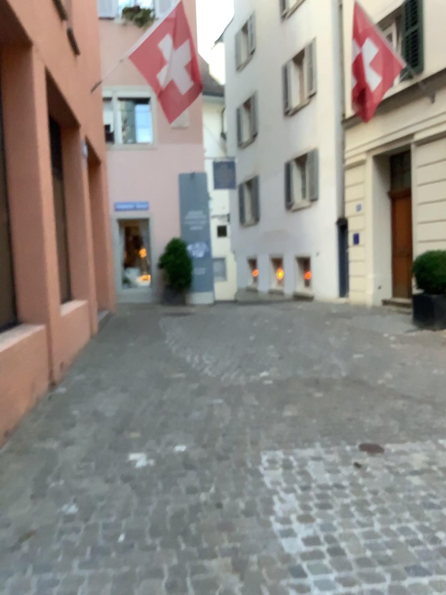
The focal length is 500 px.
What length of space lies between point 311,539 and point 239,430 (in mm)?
1426

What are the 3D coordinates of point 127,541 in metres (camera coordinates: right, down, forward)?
(-0.43, 1.13, 2.24)

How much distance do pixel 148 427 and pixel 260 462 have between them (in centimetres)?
96

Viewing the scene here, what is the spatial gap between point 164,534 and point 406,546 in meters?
1.12

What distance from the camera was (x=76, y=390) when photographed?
4578mm

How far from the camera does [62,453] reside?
3221 millimetres

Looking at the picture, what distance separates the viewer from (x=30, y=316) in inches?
176

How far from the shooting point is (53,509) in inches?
99.4

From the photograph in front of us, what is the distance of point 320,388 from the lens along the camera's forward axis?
16.0ft

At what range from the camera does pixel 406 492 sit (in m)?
2.84

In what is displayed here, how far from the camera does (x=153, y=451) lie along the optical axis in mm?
3285

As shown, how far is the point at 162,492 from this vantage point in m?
2.72

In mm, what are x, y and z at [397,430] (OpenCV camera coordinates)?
(1360, 1078, 3861)

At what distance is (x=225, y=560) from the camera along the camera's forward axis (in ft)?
7.04

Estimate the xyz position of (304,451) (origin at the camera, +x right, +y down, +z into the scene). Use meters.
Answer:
(0.56, 1.09, 3.39)
